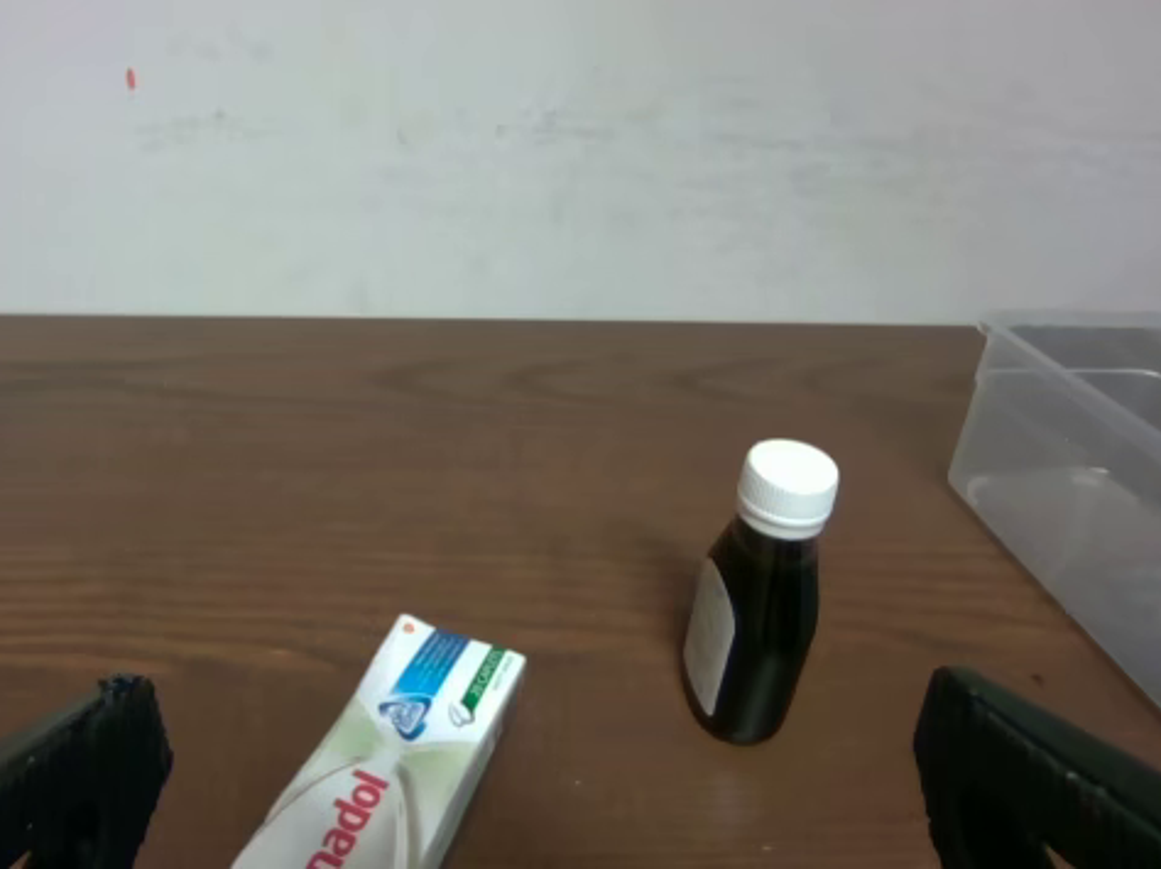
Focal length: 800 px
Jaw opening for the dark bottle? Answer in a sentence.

The breadth of the dark bottle is about 41mm.

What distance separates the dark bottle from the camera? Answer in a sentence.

The dark bottle sits 267mm from the camera.

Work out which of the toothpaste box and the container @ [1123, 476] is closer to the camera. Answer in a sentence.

Of the toothpaste box and the container @ [1123, 476], nearest the camera position is the toothpaste box.

